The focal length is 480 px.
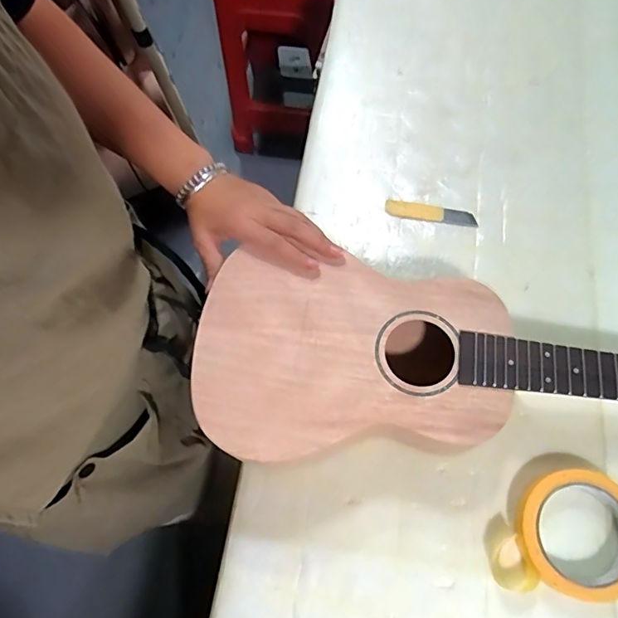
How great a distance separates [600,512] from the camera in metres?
0.389

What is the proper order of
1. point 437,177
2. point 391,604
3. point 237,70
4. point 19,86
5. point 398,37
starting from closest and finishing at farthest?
1. point 19,86
2. point 391,604
3. point 437,177
4. point 398,37
5. point 237,70

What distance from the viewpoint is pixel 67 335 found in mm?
247

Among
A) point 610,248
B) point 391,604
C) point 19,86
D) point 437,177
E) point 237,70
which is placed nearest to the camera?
point 19,86

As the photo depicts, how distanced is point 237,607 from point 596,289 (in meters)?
0.448

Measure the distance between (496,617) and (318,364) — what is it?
0.251 meters

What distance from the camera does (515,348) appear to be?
1.286 ft

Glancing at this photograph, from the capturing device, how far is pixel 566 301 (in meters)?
0.467

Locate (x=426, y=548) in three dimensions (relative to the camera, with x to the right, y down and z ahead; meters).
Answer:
(0.102, 0.205, 0.396)

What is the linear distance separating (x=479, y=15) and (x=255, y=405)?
0.591m

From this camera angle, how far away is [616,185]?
1.647ft

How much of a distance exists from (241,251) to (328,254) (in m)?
0.078

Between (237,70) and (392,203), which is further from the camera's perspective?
(237,70)

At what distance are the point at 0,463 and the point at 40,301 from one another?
3.01 inches

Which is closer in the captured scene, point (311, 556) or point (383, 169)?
point (311, 556)

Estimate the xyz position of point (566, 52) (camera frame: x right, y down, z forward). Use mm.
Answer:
(317, -313, 577)

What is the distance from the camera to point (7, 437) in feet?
0.757

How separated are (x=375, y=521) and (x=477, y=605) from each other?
0.343ft

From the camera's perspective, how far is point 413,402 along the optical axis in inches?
15.03

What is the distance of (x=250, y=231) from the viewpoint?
44.0cm

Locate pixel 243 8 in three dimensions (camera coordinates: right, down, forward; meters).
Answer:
(-0.146, -0.700, 1.177)

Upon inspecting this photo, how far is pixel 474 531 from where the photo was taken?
1.294ft

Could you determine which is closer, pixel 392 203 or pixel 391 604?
pixel 391 604
